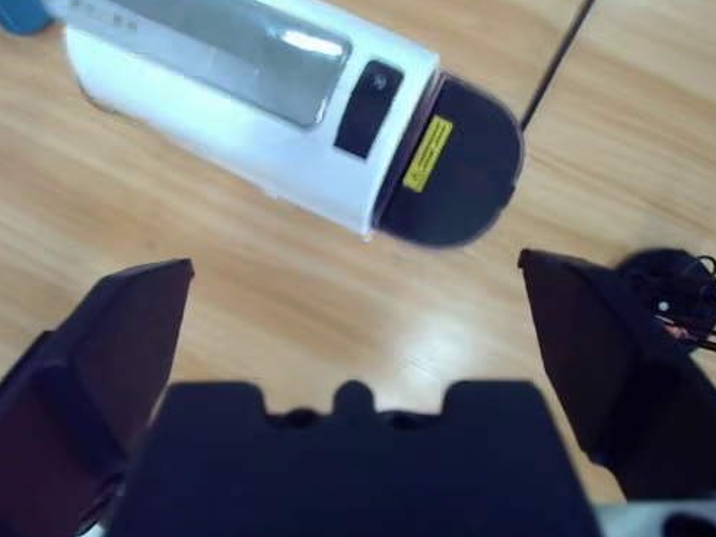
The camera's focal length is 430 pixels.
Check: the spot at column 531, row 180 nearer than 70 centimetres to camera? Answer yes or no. Yes.
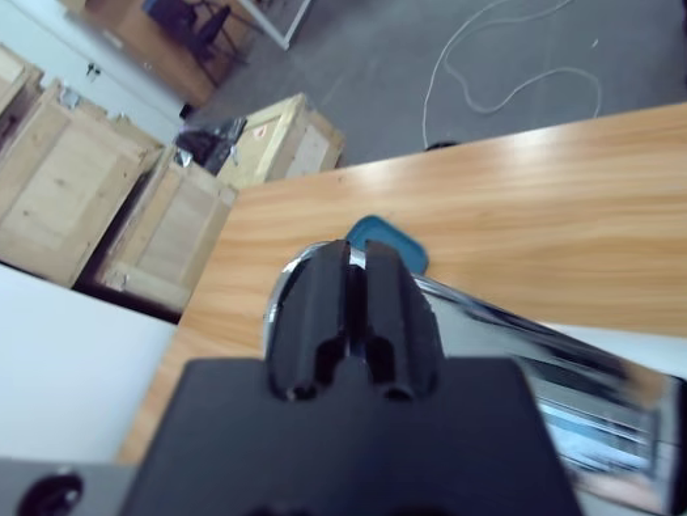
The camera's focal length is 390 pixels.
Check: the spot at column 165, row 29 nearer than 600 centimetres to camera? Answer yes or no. Yes.
